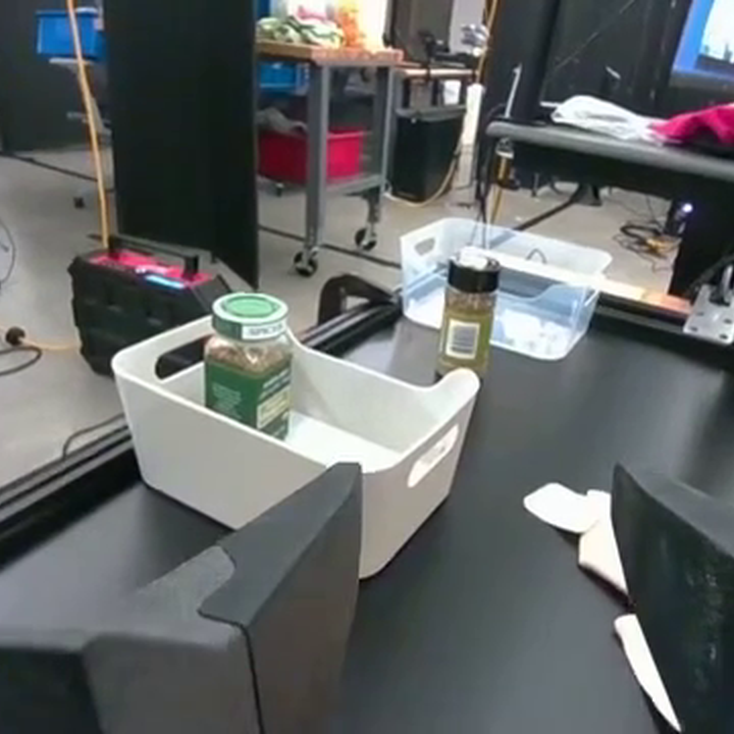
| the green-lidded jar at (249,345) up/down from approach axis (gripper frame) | down: 0.06m |
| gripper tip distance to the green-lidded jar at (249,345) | 0.31m |
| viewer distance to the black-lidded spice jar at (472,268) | 0.54m |
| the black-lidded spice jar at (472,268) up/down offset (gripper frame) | down: 0.05m |
